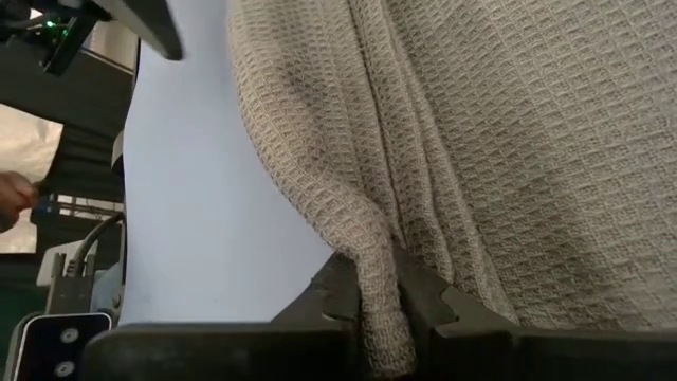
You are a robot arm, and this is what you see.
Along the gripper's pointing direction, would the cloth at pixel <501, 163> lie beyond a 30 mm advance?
No.

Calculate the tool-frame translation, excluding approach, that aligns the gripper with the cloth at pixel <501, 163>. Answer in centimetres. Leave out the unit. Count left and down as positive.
[-4.4, -2.5]

